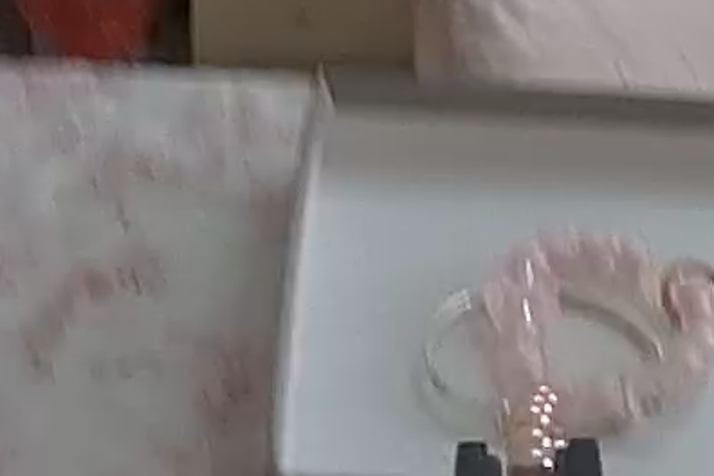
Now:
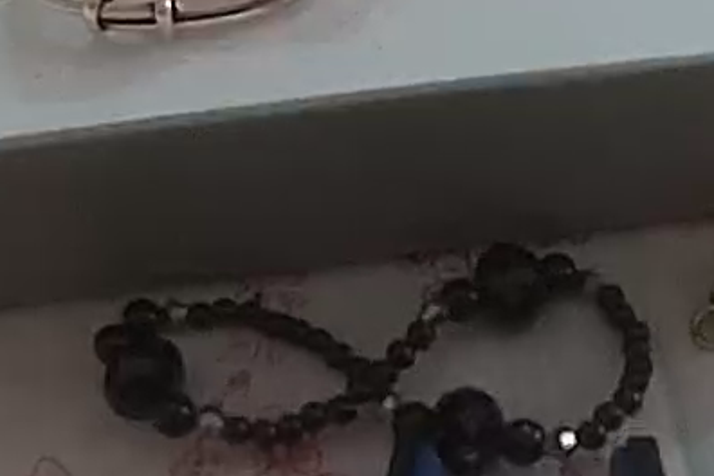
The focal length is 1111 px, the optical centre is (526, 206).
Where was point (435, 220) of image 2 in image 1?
out of view
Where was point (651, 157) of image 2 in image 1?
out of view
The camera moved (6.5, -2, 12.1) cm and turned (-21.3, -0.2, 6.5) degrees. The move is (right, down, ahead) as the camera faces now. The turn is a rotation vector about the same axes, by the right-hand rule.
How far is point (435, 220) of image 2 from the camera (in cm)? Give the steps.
In image 1: out of view, so can't triangulate
Estimated depth ~ 14.1 cm
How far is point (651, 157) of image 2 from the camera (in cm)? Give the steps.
In image 1: out of view, so can't triangulate
Estimated depth ~ 13.8 cm
